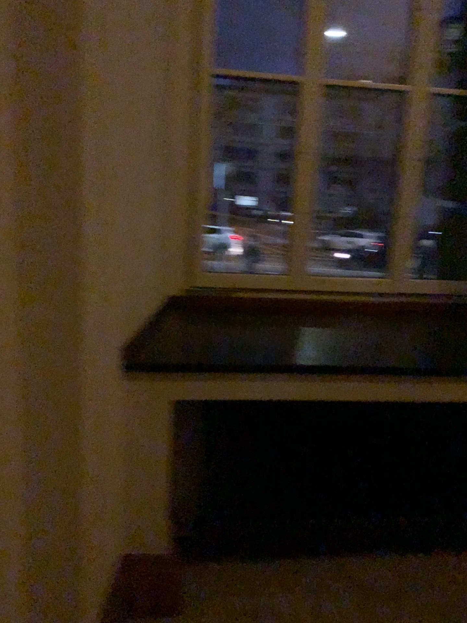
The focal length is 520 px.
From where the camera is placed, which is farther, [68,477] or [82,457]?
[82,457]

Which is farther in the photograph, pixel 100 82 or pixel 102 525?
pixel 102 525

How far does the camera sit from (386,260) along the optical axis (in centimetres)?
278

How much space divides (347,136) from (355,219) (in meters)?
0.42

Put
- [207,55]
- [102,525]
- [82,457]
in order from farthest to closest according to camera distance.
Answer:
[207,55], [102,525], [82,457]

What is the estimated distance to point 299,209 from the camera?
265cm

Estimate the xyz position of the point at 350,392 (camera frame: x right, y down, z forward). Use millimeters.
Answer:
(412, 305, 1810)

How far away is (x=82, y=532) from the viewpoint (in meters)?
1.47

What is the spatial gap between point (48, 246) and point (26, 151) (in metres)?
0.21

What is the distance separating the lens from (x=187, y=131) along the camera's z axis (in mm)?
2521

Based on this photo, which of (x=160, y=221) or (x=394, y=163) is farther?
(x=394, y=163)

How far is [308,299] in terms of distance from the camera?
2732 millimetres

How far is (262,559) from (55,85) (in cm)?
187

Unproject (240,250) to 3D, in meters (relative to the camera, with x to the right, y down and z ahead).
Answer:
(0.04, -0.28, 2.67)

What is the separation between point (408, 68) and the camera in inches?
102

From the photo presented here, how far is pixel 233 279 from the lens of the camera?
2.68 m

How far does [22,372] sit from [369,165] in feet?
6.95

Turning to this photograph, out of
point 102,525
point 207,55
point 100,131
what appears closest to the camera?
point 100,131

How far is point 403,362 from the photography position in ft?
6.18

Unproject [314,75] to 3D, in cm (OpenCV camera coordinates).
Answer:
(40, -113, 256)

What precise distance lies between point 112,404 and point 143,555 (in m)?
0.61

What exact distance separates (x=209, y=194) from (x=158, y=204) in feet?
0.96

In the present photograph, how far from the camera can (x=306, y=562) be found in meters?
2.10
